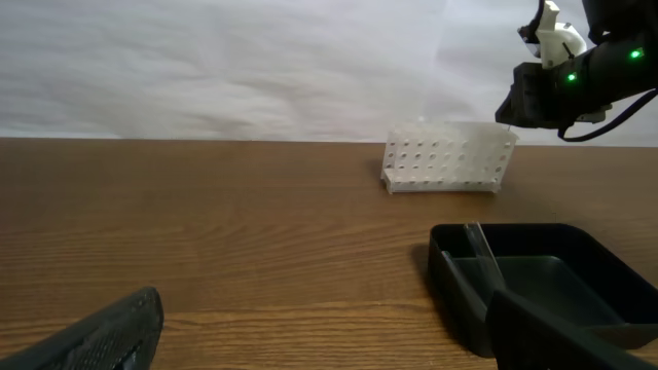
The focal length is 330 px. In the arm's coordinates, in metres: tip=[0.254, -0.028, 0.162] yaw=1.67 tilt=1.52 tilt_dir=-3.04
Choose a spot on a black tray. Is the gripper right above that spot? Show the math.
Black tray: at (560, 270)
Spot straight below the gripper: below the picture
Gap right in the picture ≈ 0.271 m
Gap up in the picture ≈ 0.217 m
Picture right, in the arm's axes = (cos(yaw), sin(yaw)) = (cos(1.67), sin(1.67)) = (-0.099, 0.995)
Picture up, in the arm's axes = (-sin(yaw), cos(yaw)) = (-0.995, -0.099)
Move = gap right × picture right + gap up × picture up = 0.271 × (-0.099, 0.995) + 0.217 × (-0.995, -0.099) = (-0.243, 0.248) m
Target = tip + move = (0.254, -0.028) + (-0.243, 0.248) = (0.011, 0.220) m
Distance to move = √((-0.243)² + 0.248²) = 0.347 m
Lined up (within 0.02 m)? 0.347 ≥ 0.02, so no
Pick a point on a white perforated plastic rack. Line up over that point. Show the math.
White perforated plastic rack: at (444, 157)
Spot straight below the gripper: below the picture
Gap right in the picture ≈ 0.170 m
Gap up in the picture ≈ 0.376 m
Picture right, in the arm's axes = (cos(yaw), sin(yaw)) = (cos(1.67), sin(1.67)) = (-0.099, 0.995)
Picture up, in the arm's axes = (-sin(yaw), cos(yaw)) = (-0.995, -0.099)
Move = gap right × picture right + gap up × picture up = 0.170 × (-0.099, 0.995) + 0.376 × (-0.995, -0.099) = (-0.391, 0.132) m
Target = tip + move = (0.254, -0.028) + (-0.391, 0.132) = (-0.137, 0.104) m
Distance to move = √((-0.391)² + 0.132²) = 0.413 m
Lined up before the move (within 0.02 m)? 0.413 ≥ 0.02, so no
